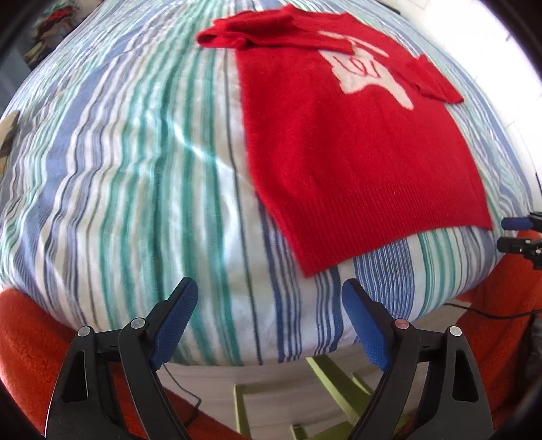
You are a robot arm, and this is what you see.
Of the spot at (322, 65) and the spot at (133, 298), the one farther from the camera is the spot at (322, 65).
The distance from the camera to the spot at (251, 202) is 13.7 cm.
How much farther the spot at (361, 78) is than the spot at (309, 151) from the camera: 4.2 cm.
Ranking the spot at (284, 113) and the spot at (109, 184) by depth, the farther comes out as the spot at (284, 113).
